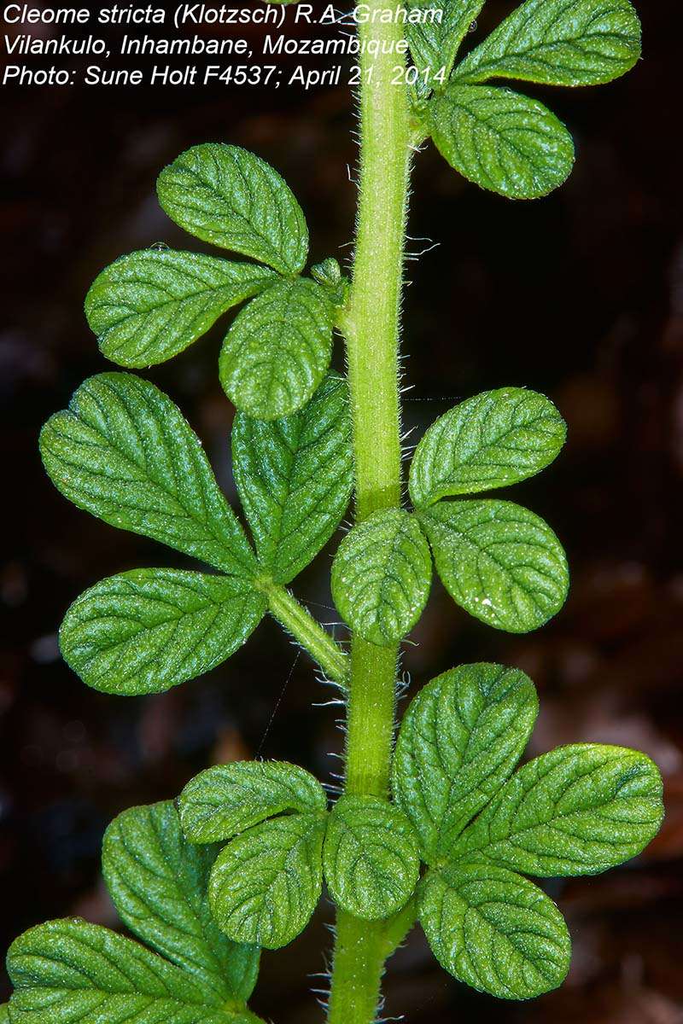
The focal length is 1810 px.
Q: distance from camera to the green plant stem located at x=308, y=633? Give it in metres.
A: ~0.100 metres
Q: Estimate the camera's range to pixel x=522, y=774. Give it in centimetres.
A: ~9.8 centimetres
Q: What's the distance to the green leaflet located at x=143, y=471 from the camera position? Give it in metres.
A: ~0.101 metres
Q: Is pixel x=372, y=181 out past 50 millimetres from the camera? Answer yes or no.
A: yes
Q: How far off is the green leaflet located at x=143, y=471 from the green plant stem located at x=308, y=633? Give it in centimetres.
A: ~1.3 centimetres
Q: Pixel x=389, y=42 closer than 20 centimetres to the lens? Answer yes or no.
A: yes
